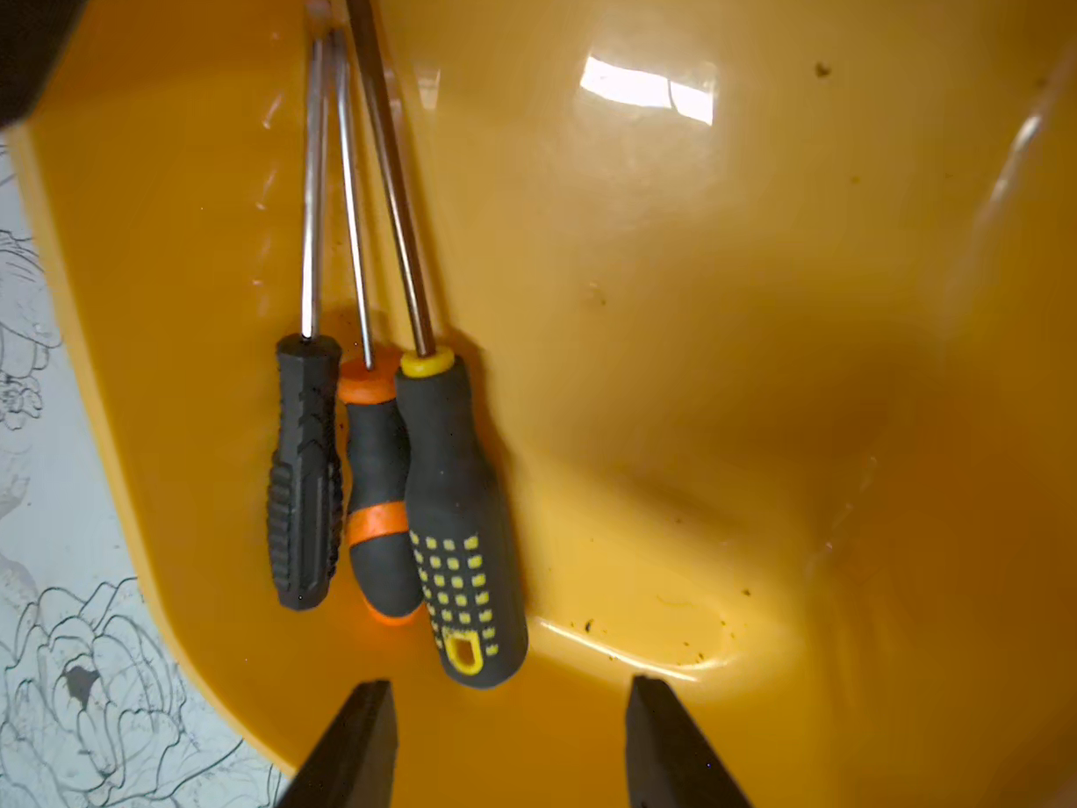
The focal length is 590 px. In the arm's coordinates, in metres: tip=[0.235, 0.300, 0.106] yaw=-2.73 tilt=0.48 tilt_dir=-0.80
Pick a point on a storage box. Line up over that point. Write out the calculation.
Storage box: at (684, 319)
Going straight down, the gripper lands at: (561, 564)
Error right in the picture ≈ 0.031 m
Error up in the picture ≈ 0.063 m
Picture right, in the arm's axes = (cos(yaw), sin(yaw)) = (cos(-2.73), sin(-2.73)) = (-0.916, -0.400)
Picture up, in the arm's axes = (-sin(yaw), cos(yaw)) = (0.400, -0.916)
Move = error right × picture right + error up × picture up = 0.031 × (-0.916, -0.400) + 0.063 × (0.400, -0.916) = (-0.003, -0.070) m
Target = tip + move = (0.235, 0.300) + (-0.003, -0.070) = (0.232, 0.230) m
Length of the move = √((-0.003)² + (-0.070)²) = 0.070 m
Lined up before moving (within 0.02 m)? 0.070 ≥ 0.02, so no
